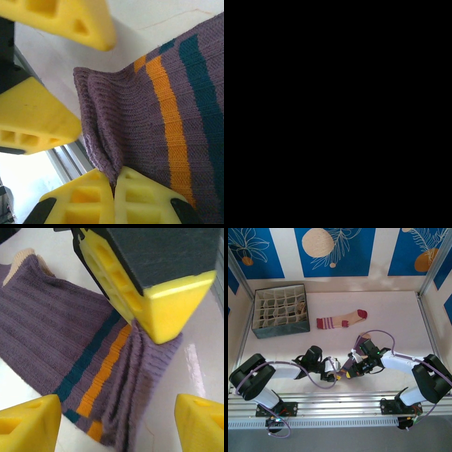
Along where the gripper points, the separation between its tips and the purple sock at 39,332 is 2.8 inches.
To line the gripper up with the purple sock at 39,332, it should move 2.4 inches to the left and 0.2 inches up.
